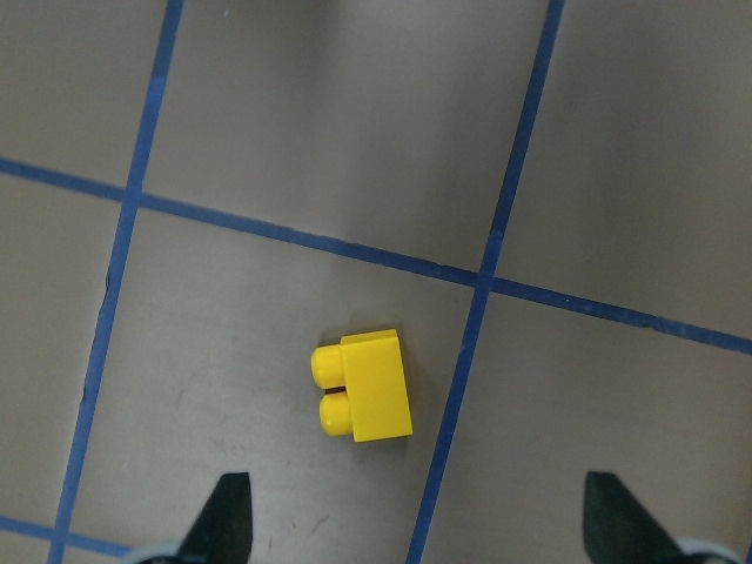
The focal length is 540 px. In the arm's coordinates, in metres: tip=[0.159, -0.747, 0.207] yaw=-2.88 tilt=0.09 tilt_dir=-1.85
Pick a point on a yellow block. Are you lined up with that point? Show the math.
Yellow block: pixel (369, 410)
Spot straight below the gripper: (388, 367)
Offset right in the image ≈ -0.013 m
Offset up in the image ≈ -0.028 m
Image right, in the arm's axes = (cos(yaw), sin(yaw)) = (cos(-2.88), sin(-2.88)) = (-0.966, -0.259)
Image up, in the arm's axes = (-sin(yaw), cos(yaw)) = (0.259, -0.966)
Move = offset right × image right + offset up × image up = -0.013 × (-0.966, -0.259) + (-0.028) × (0.259, -0.966) = (0.005, 0.030) m
Target = tip + move = (0.159, -0.747) + (0.005, 0.030) = (0.164, -0.717) m
Distance to move = √(0.005² + 0.030²) = 0.030 m
Lined up (within 0.02 m)? 0.030 ≥ 0.02, so no
